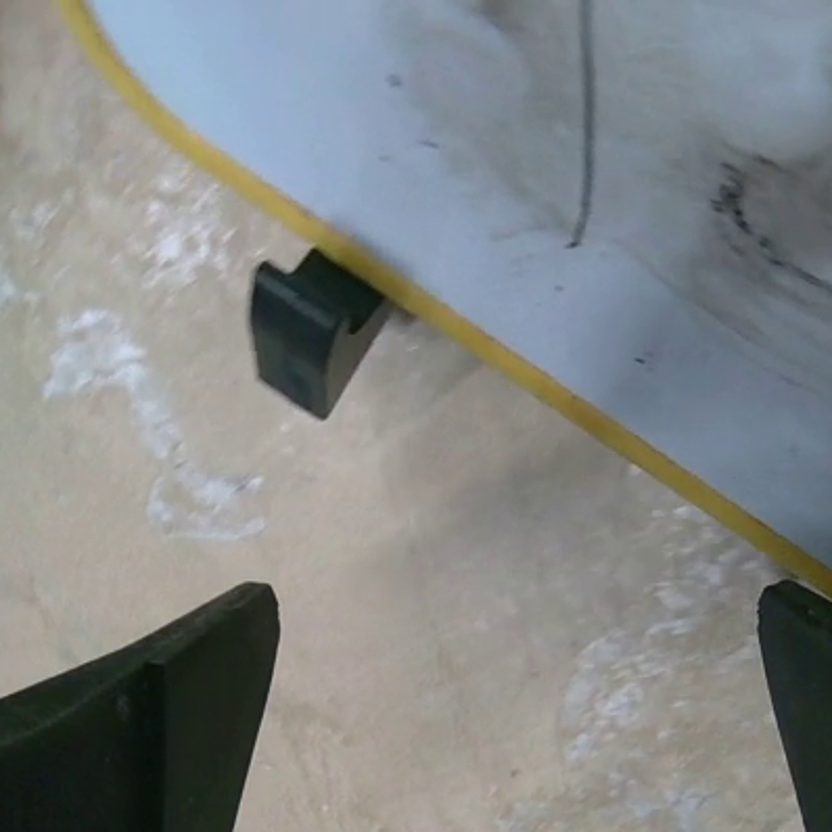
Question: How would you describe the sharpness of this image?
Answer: Somewhat soft and slightly blurry

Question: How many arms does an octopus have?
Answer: Eight arms

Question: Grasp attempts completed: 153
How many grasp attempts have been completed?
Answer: A total of 153 grasp attempts have been completed.

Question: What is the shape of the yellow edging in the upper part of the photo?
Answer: A long strip, curved at the upper left

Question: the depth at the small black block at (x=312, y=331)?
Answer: 13.2 centimeters

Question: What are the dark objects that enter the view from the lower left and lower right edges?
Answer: They appear to be the fingers of the gripper.

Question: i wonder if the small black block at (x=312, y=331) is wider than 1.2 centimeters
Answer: Yep

